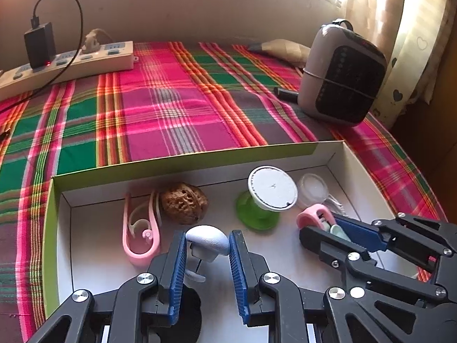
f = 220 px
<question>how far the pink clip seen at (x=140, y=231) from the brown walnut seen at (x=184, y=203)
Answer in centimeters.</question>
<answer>3.0</answer>
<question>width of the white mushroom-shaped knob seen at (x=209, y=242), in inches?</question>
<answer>0.8</answer>
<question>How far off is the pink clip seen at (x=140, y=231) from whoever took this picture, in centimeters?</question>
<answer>11.8</answer>
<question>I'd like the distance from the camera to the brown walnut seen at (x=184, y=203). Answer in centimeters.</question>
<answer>12.4</answer>
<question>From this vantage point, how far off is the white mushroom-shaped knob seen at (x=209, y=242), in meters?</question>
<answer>0.107</answer>
